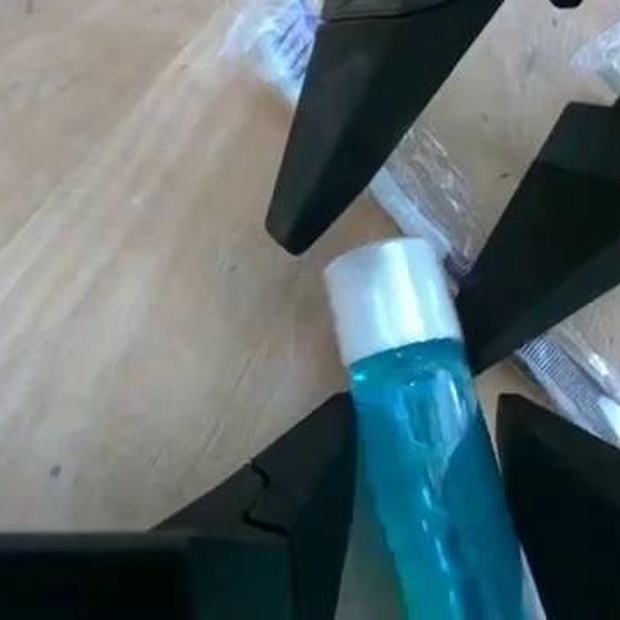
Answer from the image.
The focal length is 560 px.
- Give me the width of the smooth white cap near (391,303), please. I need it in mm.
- 21 millimeters wide.
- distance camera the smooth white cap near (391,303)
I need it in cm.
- Estimated at 9.7 centimeters.
